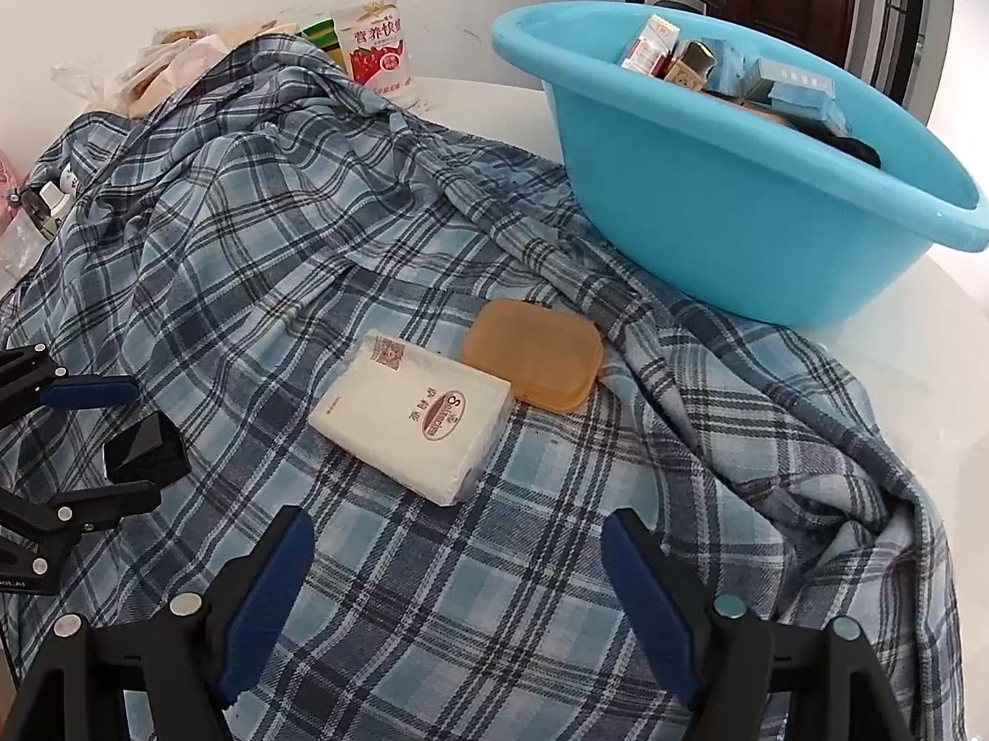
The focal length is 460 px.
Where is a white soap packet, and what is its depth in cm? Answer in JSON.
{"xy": [417, 414], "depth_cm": 18.7}
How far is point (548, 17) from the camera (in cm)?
21.2
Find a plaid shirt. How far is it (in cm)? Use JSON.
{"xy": [457, 691], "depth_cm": 13.9}
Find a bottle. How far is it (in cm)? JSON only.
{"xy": [367, 24], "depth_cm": 31.5}
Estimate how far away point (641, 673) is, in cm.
13.4
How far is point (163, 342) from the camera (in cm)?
23.0
